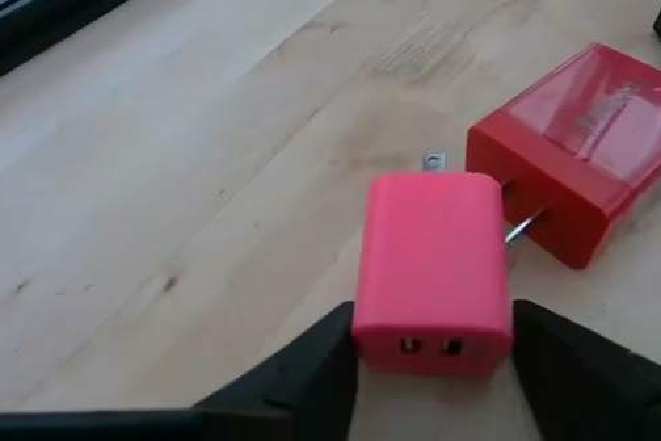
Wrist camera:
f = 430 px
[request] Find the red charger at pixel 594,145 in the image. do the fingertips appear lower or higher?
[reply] lower
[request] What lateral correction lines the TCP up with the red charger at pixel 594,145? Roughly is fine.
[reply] 4 cm to the right
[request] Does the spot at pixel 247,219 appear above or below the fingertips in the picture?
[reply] above
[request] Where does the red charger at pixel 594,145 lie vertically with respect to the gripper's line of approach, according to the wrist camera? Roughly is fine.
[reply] 4 cm up
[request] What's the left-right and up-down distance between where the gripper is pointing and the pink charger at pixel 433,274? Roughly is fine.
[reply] 0 cm to the left and 2 cm up
